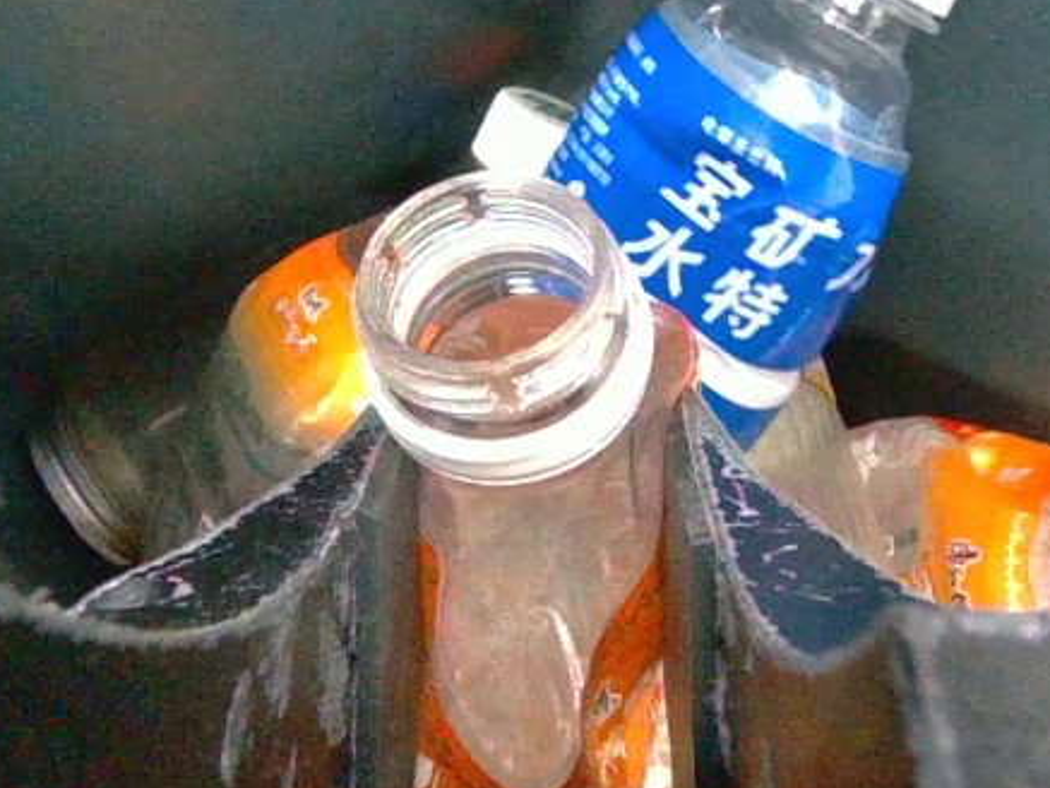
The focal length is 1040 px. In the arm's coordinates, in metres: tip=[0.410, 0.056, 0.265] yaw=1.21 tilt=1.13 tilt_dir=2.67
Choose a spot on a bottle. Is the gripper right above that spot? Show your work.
Bottle: pixel (532, 366)
Going straight down, the gripper lands at: (560, 404)
Error right in the image ~ -0.011 m
Error up in the image ~ -0.001 m
Image right, in the arm's axes = (cos(yaw), sin(yaw)) = (cos(1.21), sin(1.21)) = (0.353, 0.936)
Image up, in the arm's axes = (-sin(yaw), cos(yaw)) = (-0.936, 0.353)
Move = error right * image right + error up * image up = -0.011 * (0.353, 0.936) + (-0.001) * (-0.936, 0.353) = (-0.003, -0.011) m
Goal = tip + move = (0.410, 0.056) + (-0.003, -0.011) = (0.407, 0.045) m
Length of the move = sqrt((-0.003)**2 + (-0.011)**2) = 0.011 m
Lined up (within 0.02 m)? 0.011 < 0.02, so yes
